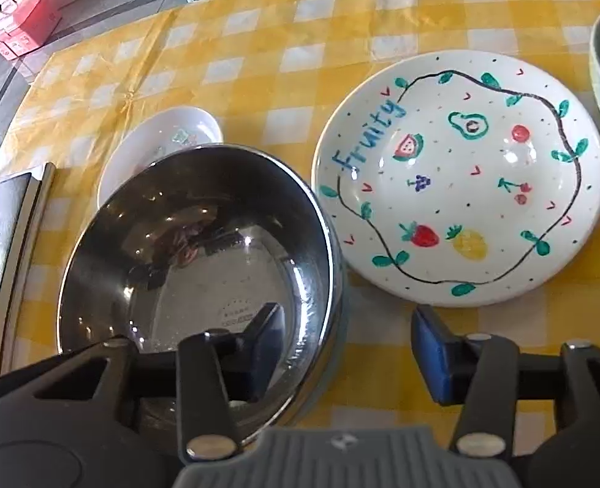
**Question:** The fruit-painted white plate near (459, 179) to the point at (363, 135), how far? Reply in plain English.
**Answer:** Roughly 5.8 centimeters in a straight line.

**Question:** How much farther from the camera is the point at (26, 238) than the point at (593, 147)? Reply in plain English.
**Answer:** It's 12.4 centimeters farther away.

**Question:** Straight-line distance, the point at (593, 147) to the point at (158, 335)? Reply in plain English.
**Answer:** Straight line: 21.6 centimeters.

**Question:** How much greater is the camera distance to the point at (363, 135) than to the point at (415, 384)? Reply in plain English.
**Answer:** Depth difference is 5.1 centimeters.

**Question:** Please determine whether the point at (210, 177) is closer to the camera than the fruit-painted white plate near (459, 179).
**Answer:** yes

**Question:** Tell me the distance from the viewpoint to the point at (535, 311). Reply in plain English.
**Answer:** I'd say 18.1 centimeters.

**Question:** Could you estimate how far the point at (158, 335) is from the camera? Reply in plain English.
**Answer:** The point at (158, 335) sits about 18.6 centimeters away.

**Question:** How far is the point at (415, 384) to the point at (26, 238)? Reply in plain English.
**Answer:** That's roughly 29.1 centimeters.

